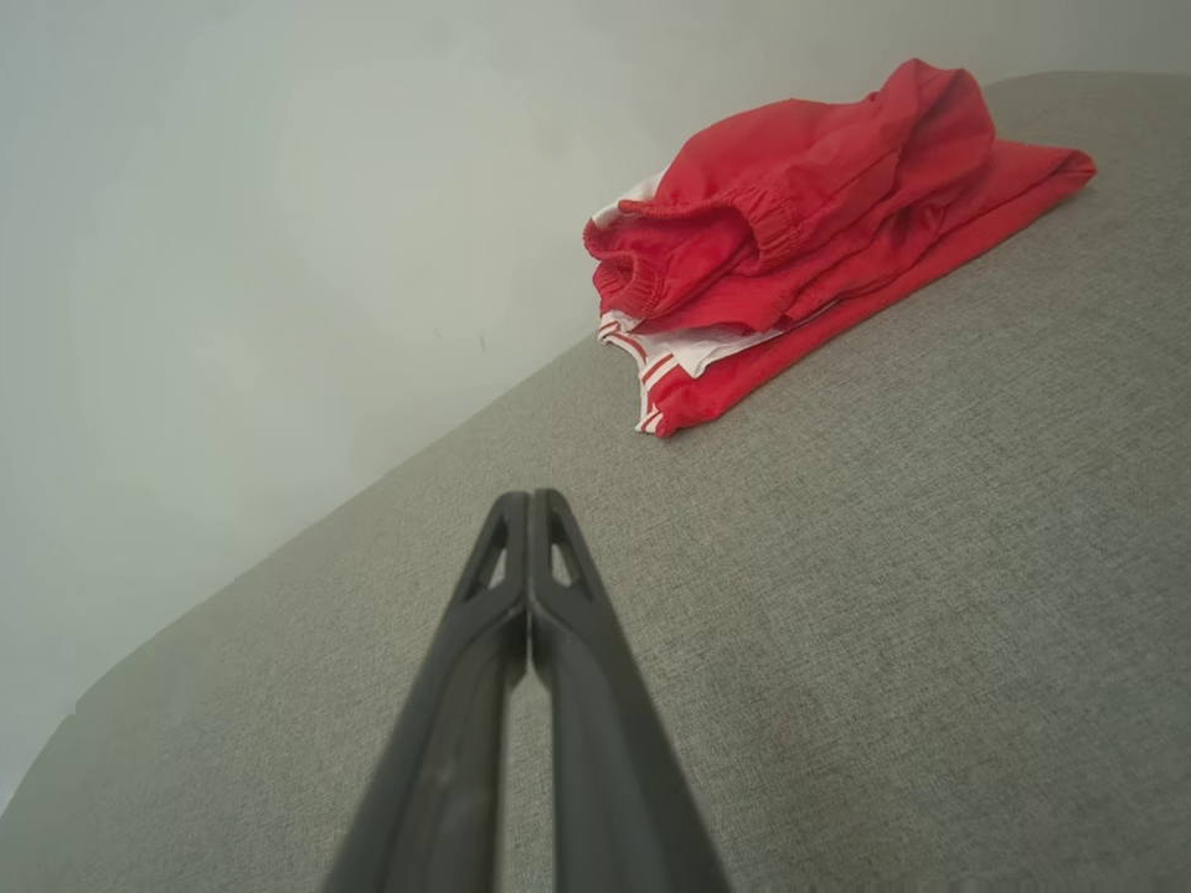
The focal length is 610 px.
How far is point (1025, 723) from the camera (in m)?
0.141
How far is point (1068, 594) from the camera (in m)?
0.153
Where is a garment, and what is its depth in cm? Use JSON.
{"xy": [813, 225], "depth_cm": 24.4}
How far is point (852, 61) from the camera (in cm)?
48.0
